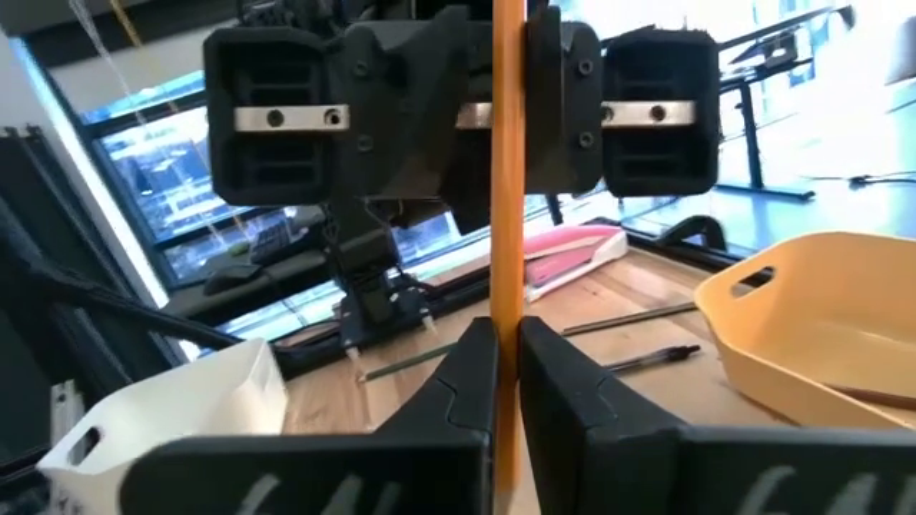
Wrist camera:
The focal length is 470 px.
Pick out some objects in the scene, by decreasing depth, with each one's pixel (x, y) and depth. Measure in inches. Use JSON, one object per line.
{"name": "pink stapler", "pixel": [563, 255], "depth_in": 24.1}
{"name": "white plastic basket", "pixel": [239, 389], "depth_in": 17.3}
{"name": "black pen", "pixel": [666, 355], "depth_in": 16.1}
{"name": "yellow plastic basket", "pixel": [797, 324], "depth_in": 14.8}

